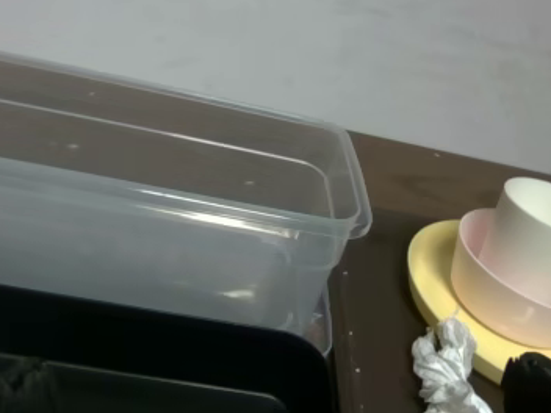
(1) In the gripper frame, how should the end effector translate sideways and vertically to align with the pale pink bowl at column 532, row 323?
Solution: right 168 millimetres, down 145 millimetres
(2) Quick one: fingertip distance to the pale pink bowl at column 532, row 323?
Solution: 296 millimetres
